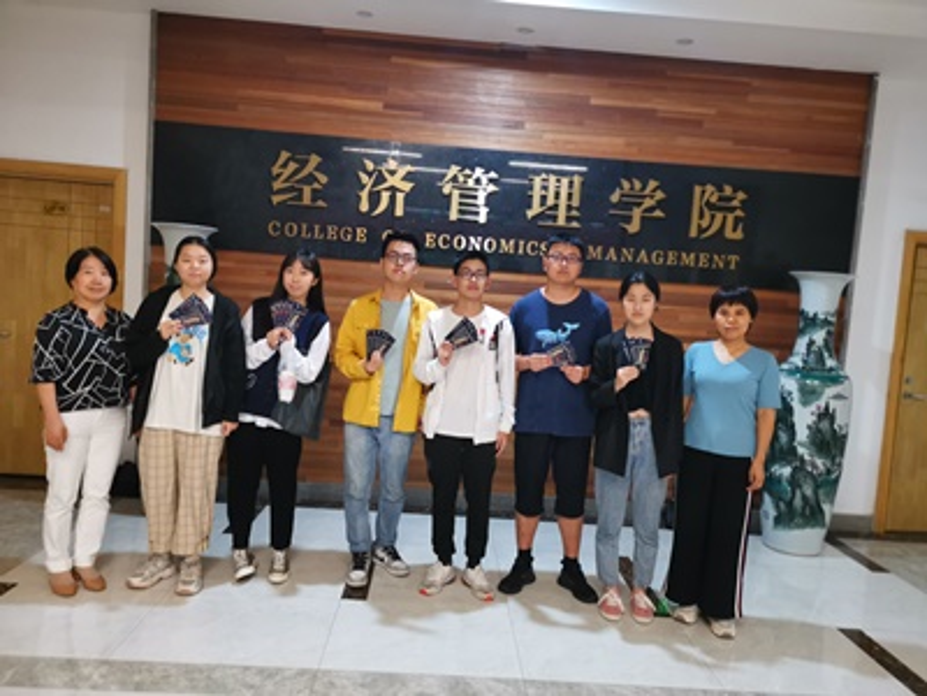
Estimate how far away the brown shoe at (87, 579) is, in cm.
335.7
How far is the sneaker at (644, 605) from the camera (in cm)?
347.9
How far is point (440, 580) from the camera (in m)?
3.534
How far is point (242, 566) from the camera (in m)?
3.567
